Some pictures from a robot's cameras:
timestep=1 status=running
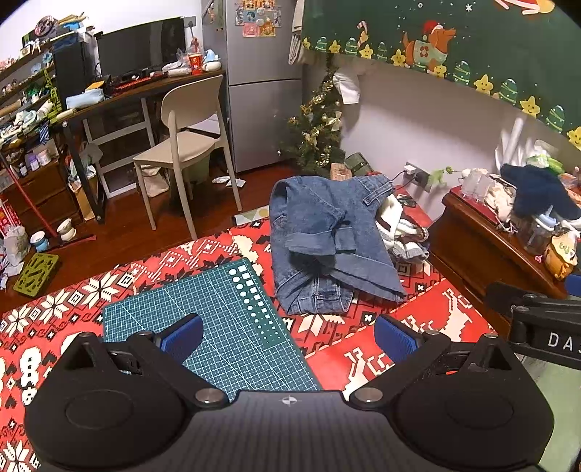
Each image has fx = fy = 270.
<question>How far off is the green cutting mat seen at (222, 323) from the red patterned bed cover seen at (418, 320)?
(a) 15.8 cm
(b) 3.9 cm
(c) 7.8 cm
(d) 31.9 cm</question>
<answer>(d)</answer>
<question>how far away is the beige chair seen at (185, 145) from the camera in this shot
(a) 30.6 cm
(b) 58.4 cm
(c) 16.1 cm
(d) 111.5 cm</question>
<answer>(d)</answer>
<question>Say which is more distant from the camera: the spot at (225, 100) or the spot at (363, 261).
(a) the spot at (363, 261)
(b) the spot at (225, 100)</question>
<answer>(b)</answer>
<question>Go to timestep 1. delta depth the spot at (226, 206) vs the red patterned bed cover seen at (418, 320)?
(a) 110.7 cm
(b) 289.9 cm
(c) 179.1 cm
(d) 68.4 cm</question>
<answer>(a)</answer>
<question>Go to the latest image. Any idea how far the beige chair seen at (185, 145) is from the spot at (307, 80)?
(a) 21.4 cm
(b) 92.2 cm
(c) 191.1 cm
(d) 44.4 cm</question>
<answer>(b)</answer>
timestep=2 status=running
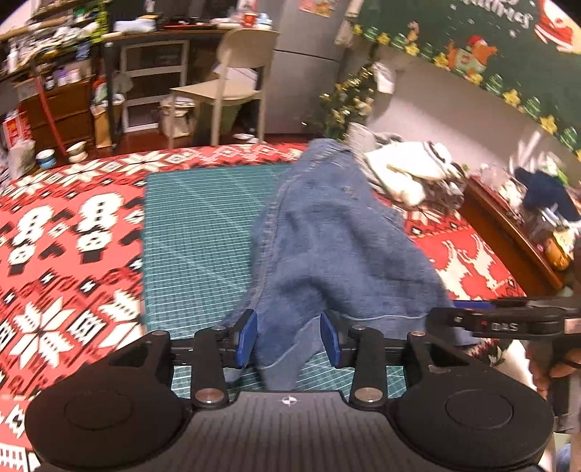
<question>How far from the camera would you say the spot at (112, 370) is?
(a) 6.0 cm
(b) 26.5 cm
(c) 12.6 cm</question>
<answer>(a)</answer>
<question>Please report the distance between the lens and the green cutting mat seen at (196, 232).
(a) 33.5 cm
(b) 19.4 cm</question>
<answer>(a)</answer>
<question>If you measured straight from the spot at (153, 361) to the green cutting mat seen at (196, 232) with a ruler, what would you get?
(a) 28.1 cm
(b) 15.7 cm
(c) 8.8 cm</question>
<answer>(a)</answer>
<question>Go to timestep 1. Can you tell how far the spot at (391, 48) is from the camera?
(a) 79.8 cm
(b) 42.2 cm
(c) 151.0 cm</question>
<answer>(a)</answer>
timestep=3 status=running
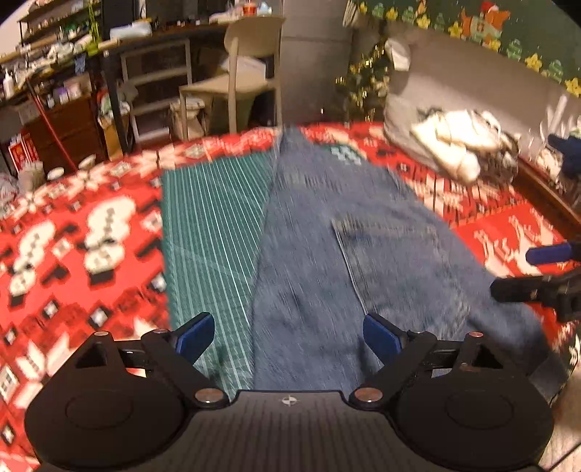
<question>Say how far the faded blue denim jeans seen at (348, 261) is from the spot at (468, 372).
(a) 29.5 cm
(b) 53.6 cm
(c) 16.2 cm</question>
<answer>(c)</answer>
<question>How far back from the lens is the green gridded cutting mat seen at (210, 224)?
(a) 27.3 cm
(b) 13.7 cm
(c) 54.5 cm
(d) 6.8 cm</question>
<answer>(a)</answer>
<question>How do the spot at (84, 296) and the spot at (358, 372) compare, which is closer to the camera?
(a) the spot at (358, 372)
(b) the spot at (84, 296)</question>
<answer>(a)</answer>
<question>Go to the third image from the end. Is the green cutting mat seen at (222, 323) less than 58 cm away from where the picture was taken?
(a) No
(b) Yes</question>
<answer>(b)</answer>
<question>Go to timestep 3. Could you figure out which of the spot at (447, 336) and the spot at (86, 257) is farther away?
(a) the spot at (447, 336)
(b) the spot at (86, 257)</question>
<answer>(b)</answer>
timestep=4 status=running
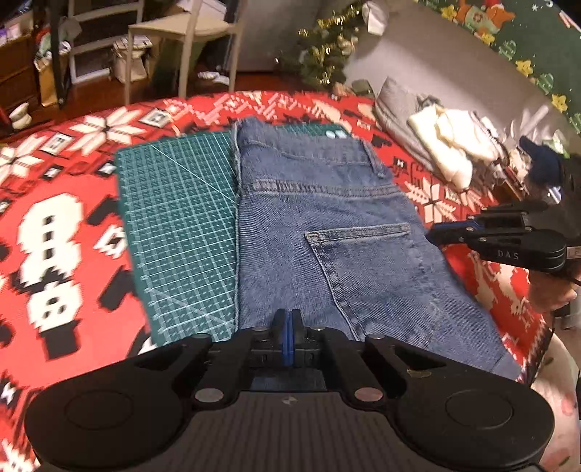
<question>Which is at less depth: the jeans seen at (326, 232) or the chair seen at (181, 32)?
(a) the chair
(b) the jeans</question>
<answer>(b)</answer>
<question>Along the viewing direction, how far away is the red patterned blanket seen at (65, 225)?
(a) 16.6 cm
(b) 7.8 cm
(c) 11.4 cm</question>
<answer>(a)</answer>
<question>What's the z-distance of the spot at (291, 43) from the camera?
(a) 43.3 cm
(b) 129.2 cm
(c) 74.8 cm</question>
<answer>(b)</answer>
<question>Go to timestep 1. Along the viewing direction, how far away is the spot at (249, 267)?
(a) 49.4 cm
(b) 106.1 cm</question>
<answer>(a)</answer>
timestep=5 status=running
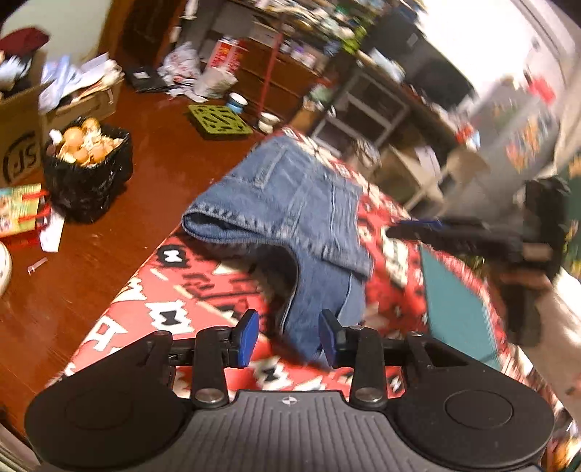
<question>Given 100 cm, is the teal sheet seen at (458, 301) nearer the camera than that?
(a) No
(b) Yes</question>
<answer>(b)</answer>
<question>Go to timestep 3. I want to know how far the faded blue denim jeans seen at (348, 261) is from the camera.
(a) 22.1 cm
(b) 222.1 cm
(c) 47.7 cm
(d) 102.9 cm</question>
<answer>(a)</answer>
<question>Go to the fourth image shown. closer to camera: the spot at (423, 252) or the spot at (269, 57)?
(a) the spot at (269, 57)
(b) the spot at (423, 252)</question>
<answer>(b)</answer>
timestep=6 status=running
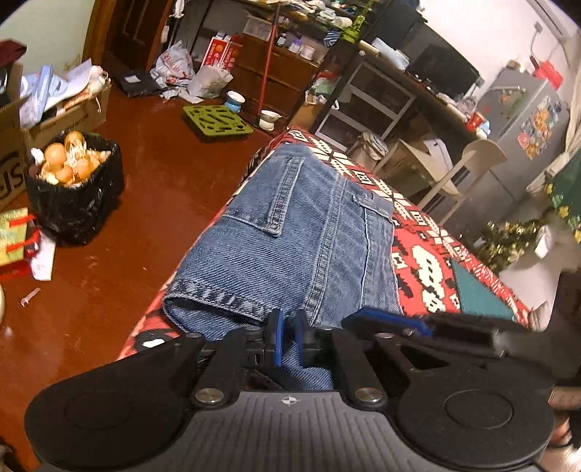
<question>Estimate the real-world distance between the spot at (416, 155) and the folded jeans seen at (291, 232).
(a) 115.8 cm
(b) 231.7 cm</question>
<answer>(a)</answer>
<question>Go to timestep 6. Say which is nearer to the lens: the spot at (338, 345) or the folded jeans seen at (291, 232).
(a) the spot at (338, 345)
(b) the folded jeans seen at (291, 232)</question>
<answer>(a)</answer>
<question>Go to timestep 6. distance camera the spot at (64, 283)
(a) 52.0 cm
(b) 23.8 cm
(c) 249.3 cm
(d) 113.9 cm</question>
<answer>(a)</answer>
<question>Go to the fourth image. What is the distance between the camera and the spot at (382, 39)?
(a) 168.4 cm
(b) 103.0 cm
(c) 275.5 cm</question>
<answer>(b)</answer>
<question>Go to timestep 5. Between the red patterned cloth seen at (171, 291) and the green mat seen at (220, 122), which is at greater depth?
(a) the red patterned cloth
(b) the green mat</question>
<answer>(b)</answer>
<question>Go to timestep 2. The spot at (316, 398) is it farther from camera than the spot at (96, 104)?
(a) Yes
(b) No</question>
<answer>(b)</answer>
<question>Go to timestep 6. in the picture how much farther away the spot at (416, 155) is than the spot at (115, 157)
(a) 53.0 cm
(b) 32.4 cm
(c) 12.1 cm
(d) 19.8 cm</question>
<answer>(a)</answer>
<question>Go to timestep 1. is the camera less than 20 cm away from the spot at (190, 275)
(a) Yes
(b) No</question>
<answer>(b)</answer>
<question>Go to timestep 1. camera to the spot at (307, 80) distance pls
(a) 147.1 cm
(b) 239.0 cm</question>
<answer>(a)</answer>
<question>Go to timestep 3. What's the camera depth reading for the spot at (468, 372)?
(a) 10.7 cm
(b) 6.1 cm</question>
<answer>(b)</answer>
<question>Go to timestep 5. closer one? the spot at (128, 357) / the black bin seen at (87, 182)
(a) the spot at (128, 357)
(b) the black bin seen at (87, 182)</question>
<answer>(a)</answer>
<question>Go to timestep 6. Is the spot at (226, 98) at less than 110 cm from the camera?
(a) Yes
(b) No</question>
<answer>(b)</answer>
